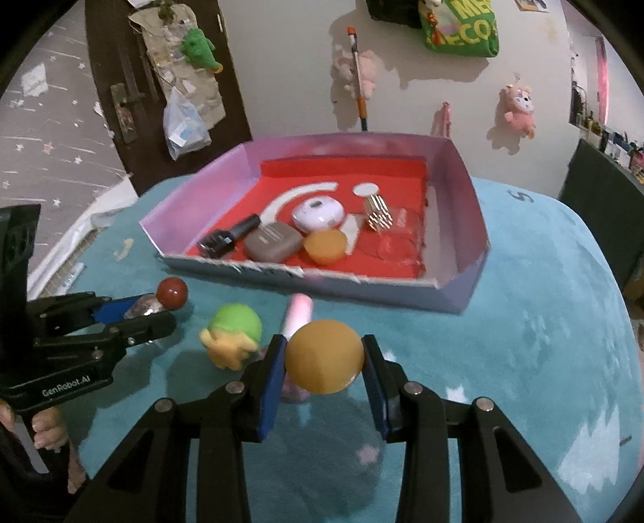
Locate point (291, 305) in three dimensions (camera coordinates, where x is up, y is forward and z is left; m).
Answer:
(-0.019, 0.178, 0.023)

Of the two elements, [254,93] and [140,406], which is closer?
[140,406]

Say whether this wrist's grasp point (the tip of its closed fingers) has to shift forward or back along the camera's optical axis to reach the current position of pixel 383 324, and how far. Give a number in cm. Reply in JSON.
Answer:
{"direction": "forward", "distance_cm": 4.2}

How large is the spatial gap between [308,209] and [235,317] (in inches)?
5.39

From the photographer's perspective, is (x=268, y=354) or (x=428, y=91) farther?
(x=428, y=91)

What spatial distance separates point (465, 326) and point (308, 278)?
0.120 m

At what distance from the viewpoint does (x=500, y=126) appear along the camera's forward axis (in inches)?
30.00

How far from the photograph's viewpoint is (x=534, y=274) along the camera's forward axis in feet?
0.561

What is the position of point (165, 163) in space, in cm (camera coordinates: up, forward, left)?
(47.3, 77.8, 64.2)

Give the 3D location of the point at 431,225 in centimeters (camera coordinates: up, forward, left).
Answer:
(5.7, 23.6, -11.4)

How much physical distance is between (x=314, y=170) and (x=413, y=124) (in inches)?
37.48

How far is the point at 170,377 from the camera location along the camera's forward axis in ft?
0.535

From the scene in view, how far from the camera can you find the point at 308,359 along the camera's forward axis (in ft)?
0.354

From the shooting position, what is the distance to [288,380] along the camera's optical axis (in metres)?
0.134

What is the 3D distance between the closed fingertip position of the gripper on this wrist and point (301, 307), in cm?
5.2

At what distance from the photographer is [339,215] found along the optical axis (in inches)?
9.71

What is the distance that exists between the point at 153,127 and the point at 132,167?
19.3 centimetres

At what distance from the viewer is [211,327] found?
0.156m

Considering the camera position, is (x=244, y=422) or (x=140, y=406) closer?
(x=244, y=422)

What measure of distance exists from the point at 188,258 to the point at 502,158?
1351 mm

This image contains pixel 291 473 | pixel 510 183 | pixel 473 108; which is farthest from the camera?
pixel 510 183

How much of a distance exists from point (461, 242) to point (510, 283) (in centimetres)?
6.0

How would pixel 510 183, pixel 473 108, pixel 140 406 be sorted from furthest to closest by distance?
pixel 510 183 > pixel 473 108 > pixel 140 406

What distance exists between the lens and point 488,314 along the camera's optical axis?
0.159 metres

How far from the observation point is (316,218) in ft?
0.779

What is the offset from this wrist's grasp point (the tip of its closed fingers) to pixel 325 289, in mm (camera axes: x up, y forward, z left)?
(29, 56, -1)

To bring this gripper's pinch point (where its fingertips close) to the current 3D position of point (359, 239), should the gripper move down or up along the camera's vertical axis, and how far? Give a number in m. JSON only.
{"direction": "up", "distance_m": 0.075}
